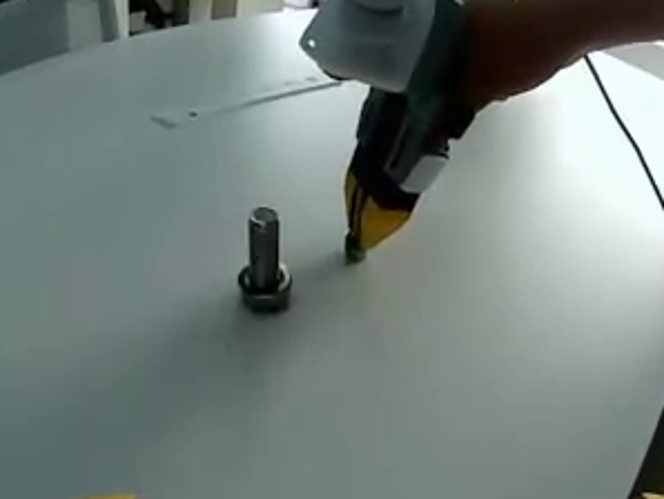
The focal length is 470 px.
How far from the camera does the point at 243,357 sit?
28.4 cm

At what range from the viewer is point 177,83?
693 millimetres

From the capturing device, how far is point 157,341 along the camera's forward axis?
28.7cm

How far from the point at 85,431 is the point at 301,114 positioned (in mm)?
478

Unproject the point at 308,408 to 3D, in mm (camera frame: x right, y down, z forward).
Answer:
(-14, 90, 258)

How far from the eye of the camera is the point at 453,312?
1.084 ft

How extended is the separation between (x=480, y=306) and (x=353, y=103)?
1.359 feet

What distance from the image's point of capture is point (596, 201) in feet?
1.664

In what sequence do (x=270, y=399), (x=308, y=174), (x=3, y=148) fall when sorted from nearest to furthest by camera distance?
1. (x=270, y=399)
2. (x=308, y=174)
3. (x=3, y=148)

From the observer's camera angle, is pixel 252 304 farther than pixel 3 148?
No

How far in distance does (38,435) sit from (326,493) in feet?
0.560

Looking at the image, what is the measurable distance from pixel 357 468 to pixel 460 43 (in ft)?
0.802

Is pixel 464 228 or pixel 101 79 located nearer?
pixel 464 228

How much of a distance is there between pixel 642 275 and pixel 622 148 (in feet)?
1.366

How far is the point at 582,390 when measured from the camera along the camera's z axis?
0.278 metres

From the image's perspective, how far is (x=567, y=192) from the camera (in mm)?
514

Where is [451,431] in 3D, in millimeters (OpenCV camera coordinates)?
(68, 104, 251)

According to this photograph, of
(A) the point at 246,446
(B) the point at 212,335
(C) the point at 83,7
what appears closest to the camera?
(A) the point at 246,446

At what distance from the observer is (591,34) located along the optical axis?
229 mm

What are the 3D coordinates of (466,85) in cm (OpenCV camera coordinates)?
(7.8, -10.0, 26.3)

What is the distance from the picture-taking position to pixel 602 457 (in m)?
0.236

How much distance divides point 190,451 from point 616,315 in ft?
1.118

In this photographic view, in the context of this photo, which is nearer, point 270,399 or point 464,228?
point 270,399
